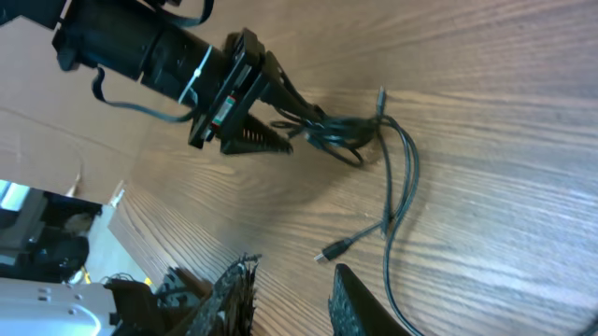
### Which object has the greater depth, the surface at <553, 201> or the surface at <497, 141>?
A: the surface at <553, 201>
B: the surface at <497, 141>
B

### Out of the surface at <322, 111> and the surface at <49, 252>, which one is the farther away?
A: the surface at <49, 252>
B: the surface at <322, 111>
A

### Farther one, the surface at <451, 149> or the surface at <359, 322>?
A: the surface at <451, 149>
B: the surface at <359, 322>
A

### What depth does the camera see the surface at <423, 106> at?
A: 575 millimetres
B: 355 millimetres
B

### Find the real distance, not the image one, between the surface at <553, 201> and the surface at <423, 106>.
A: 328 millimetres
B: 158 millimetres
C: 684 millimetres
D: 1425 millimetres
B

